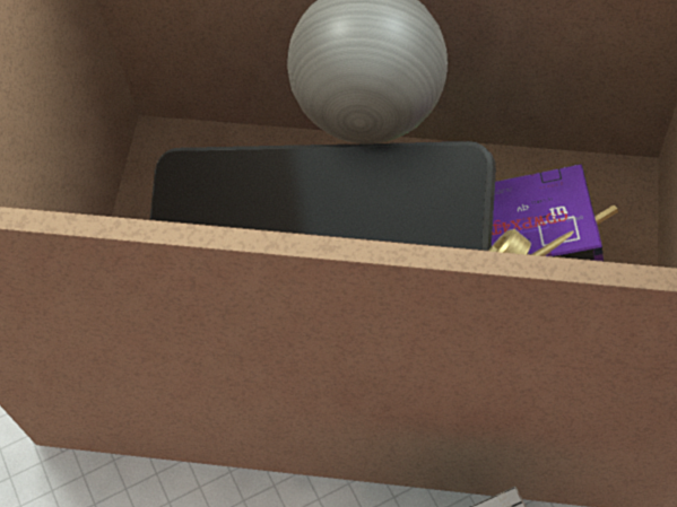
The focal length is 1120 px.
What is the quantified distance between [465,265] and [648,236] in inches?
10.80

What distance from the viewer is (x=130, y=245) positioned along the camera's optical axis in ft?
1.117

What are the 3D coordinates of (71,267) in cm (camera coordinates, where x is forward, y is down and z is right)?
(36.0, 0.4, -8.5)

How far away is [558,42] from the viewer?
523 millimetres

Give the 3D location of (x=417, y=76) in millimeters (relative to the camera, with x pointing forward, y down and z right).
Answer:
(444, -70, 31)

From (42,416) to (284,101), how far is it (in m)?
0.207

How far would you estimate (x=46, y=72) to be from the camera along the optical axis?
494mm

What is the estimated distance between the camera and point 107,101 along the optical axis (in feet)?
1.887

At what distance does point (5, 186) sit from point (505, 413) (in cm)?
22.1

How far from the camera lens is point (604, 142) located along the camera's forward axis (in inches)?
23.19

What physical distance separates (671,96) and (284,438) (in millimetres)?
252

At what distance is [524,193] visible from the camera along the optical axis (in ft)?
1.640

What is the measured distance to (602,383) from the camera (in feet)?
1.259

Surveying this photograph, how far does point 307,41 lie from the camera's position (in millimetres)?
447

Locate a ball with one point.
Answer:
(367, 62)
